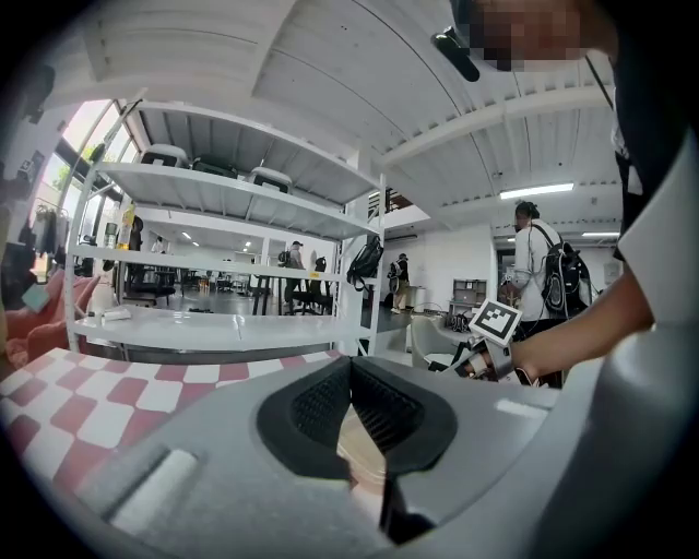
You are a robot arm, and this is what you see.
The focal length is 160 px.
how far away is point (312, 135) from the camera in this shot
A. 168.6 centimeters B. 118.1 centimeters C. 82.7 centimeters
A.

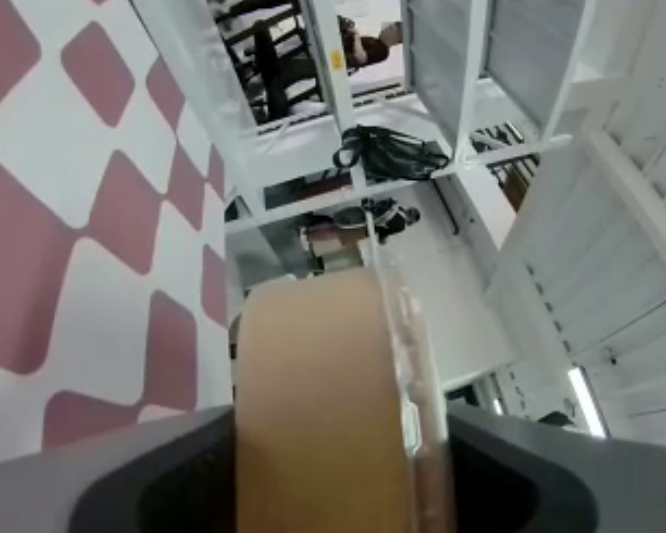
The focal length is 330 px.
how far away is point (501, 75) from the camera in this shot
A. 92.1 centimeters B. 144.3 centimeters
B.

